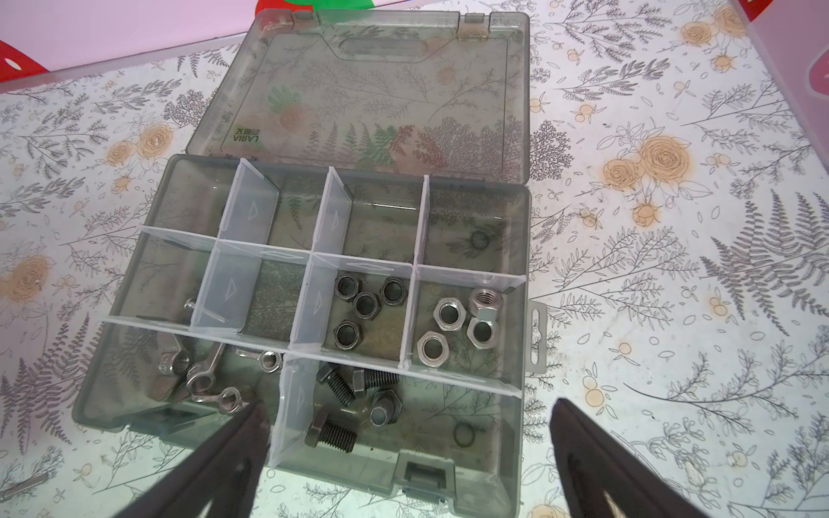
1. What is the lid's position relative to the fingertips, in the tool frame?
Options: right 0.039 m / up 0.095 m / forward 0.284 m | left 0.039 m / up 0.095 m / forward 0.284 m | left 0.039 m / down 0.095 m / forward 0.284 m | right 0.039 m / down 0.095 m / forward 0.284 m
left 0.039 m / up 0.095 m / forward 0.284 m
